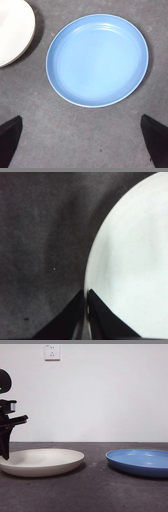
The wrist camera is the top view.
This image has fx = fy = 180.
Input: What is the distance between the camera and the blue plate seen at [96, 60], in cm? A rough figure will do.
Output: 37 cm
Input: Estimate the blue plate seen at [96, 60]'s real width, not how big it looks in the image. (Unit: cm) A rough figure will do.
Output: 20 cm
